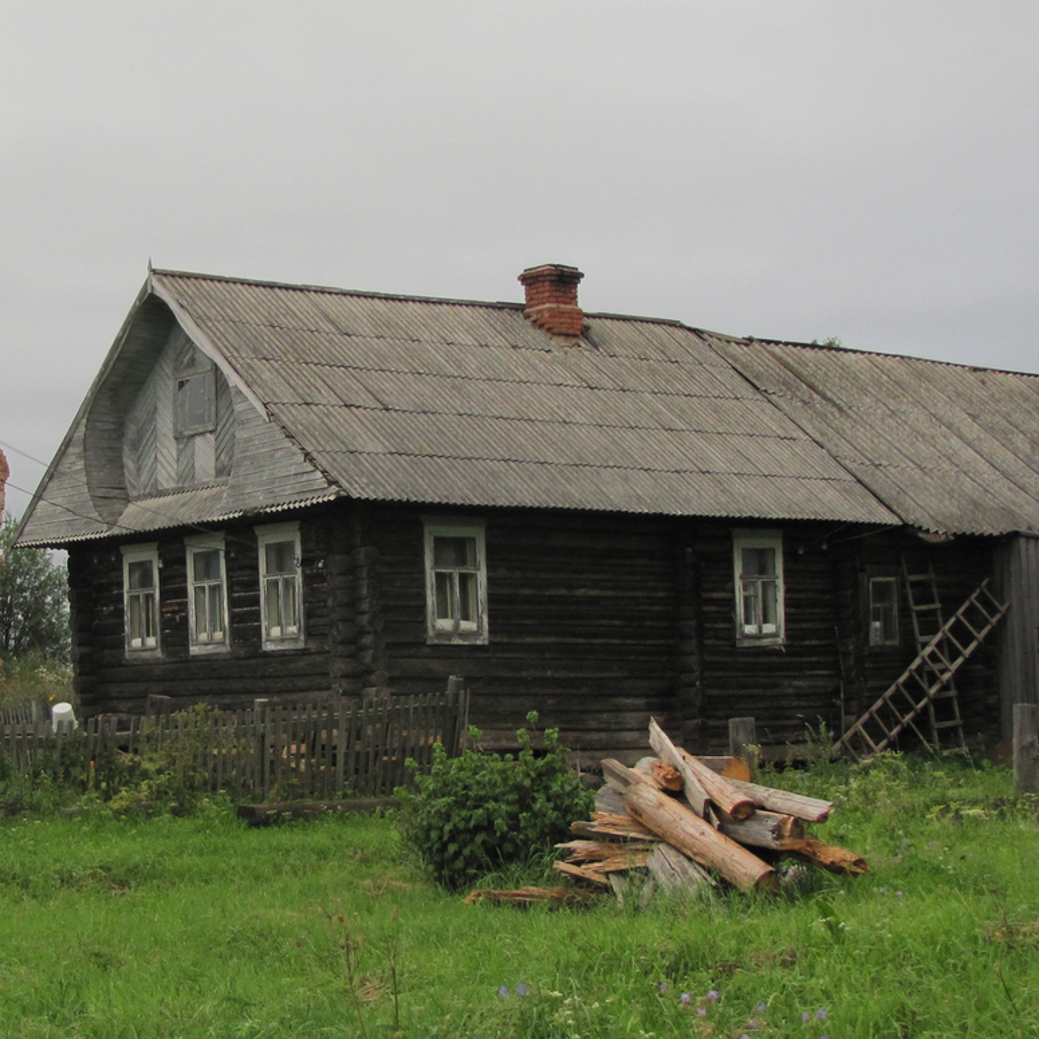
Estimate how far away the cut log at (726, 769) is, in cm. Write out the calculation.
Endpoints: (694, 756), (751, 773)
Real size ≈ 36.2 cm
Apparent size = √((751 - 694)² + (773 - 756)²) = 59 px
Focal length ≈ 1670 px
Depth = focal length × real size / apparent size = 1670 × 36.2 / 59 = 1024.6 cm
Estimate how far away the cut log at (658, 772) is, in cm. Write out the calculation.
Endpoints: (640, 759), (682, 789)
Real size ≈ 30.5 cm
Apparent size = √((682 - 640)² + (789 - 759)²) = 52 px
Depth = focal length × real size / apparent size = 1670 × 30.5 / 52 = 979.5 cm
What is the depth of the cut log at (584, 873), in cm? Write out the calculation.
Endpoints: (553, 863), (608, 879)
Real size ≈ 32.8 cm
Apparent size = √((608 - 553)² + (879 - 863)²) = 57 px
Depth = focal length × real size / apparent size = 1670 × 32.8 / 57 = 961.0 cm
